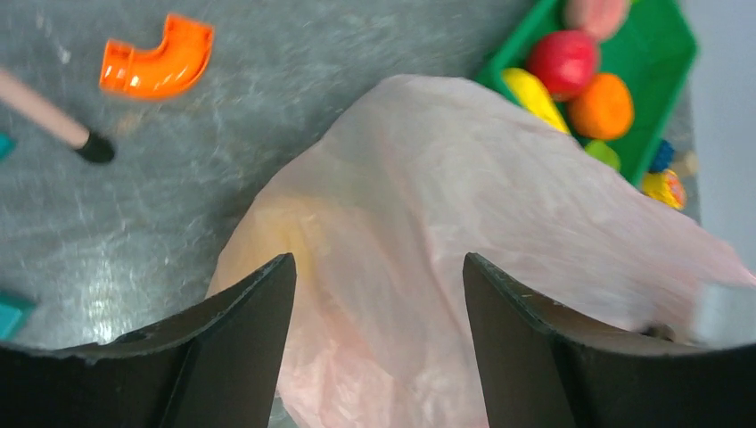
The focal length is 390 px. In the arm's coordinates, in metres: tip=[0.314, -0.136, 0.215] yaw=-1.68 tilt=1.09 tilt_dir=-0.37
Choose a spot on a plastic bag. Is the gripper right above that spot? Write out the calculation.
Plastic bag: at (439, 177)
Spot straight below the gripper: (274, 267)
Offset right in the image ≈ 0.076 m
Offset up in the image ≈ 0.057 m
Image right, in the arm's axes = (cos(yaw), sin(yaw)) = (cos(-1.68), sin(-1.68)) = (-0.109, -0.994)
Image up, in the arm's axes = (-sin(yaw), cos(yaw)) = (0.994, -0.109)
Move = offset right × image right + offset up × image up = 0.076 × (-0.109, -0.994) + 0.057 × (0.994, -0.109) = (0.048, -0.082) m
Goal = tip + move = (0.314, -0.136) + (0.048, -0.082) = (0.362, -0.218) m
Length of the move = √(0.048² + (-0.082)²) = 0.095 m
Lined up (within 0.02 m)? 0.095 ≥ 0.02, so no
